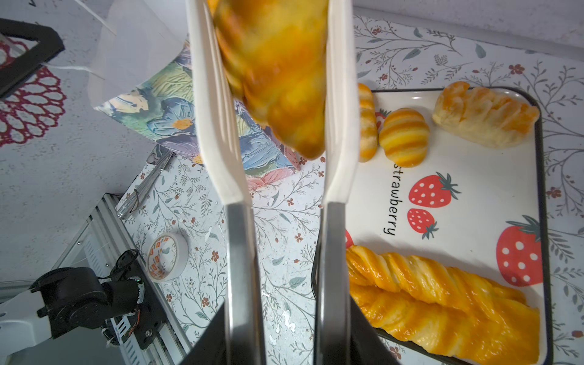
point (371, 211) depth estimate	33 centimeters
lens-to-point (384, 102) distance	37 centimeters
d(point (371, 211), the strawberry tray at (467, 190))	13 centimeters
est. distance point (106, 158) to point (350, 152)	72 centimeters
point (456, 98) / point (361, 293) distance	29 centimeters
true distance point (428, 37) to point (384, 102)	15 centimeters
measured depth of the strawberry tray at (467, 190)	29 centimeters
